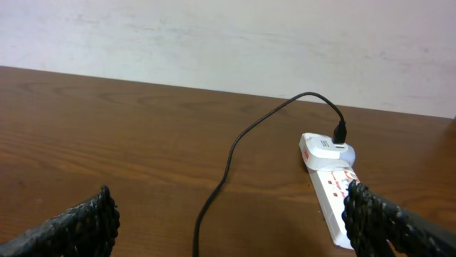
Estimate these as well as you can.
What's the sideways correction so the jaws line up with the white adapter? Reply in plain English.
The arm's lateral step to align the jaws with the white adapter is 14.4 cm right.
What advance is still needed to bring the fingertips level with the white adapter? Reply in plain English.
Looking down the gripper's axis, the fingertips are behind the white adapter by 20.9 cm.
